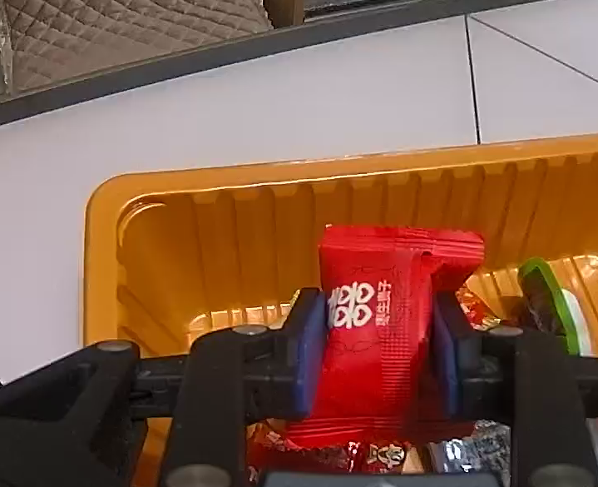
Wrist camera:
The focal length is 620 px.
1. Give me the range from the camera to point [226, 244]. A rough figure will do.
10 inches
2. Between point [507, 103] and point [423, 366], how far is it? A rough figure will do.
11 inches
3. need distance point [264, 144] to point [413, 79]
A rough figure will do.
4 inches
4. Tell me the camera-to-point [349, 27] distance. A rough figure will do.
16 inches
